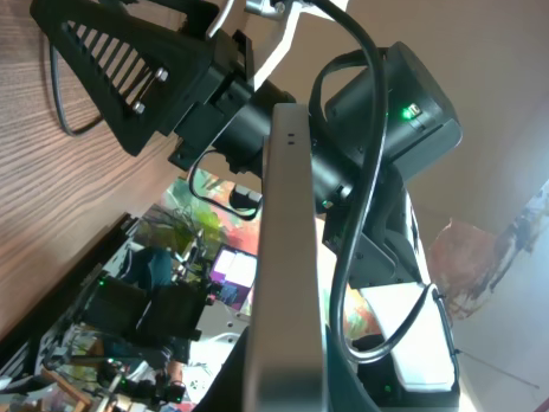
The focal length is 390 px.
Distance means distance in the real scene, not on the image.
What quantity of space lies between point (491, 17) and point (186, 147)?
2.589ft

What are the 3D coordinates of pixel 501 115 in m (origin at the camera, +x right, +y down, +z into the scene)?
(0.496, -0.198, 0.820)

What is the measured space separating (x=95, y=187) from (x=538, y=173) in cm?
93.6

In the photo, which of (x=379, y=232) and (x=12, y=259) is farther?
(x=12, y=259)

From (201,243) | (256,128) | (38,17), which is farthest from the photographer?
(201,243)

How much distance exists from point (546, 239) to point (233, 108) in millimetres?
2971

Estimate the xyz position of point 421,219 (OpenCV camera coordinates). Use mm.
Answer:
(368, 34, 946)

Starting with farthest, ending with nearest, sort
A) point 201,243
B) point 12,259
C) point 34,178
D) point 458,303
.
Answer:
point 458,303, point 201,243, point 12,259, point 34,178

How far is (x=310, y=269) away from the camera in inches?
3.11

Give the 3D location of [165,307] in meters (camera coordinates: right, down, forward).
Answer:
(-0.129, 0.119, 0.454)

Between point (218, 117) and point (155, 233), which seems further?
point (155, 233)

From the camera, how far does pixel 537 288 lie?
2492 mm

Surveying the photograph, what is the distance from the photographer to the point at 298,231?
8.7cm

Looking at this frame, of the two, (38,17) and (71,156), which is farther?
(71,156)

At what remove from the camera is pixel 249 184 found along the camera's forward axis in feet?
3.053

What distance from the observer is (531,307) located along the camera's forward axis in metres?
2.507

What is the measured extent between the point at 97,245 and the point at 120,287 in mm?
72

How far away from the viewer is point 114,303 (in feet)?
1.470

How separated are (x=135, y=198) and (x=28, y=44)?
38.2 centimetres

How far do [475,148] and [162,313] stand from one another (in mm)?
759

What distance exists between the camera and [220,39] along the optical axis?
0.196m

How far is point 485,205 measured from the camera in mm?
920

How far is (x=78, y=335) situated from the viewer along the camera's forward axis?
455 mm
